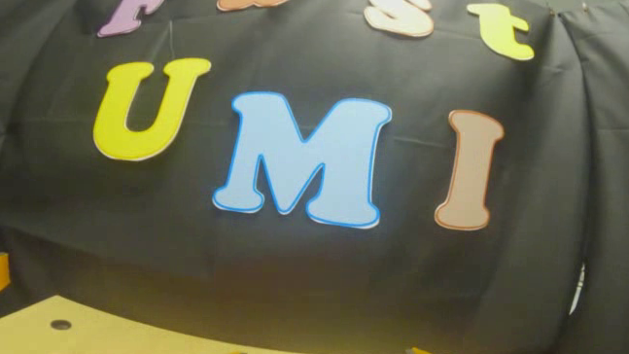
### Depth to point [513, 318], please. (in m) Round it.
0.59m

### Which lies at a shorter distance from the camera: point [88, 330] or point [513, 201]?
point [88, 330]

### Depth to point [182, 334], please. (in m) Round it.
0.60m

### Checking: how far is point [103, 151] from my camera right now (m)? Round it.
0.66m

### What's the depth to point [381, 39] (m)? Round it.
0.73m

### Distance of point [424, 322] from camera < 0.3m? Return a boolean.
false

